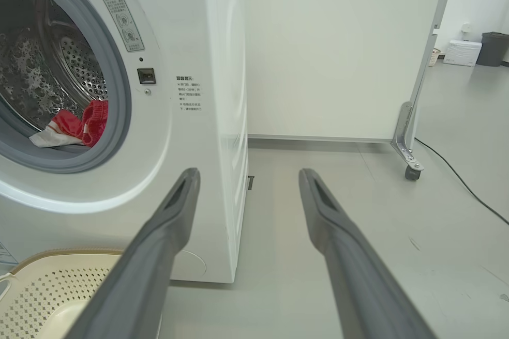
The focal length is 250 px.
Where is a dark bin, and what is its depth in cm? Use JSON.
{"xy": [495, 41], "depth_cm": 243.9}
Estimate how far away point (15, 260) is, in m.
0.571
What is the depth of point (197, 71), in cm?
30.8
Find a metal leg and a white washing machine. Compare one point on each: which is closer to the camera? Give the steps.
Metal leg: pixel (415, 167), depth ≈ 84.1 cm
White washing machine: pixel (38, 40), depth ≈ 65.2 cm
Comparison: 65.2 < 84.1
Closer: white washing machine
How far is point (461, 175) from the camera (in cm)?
88.3
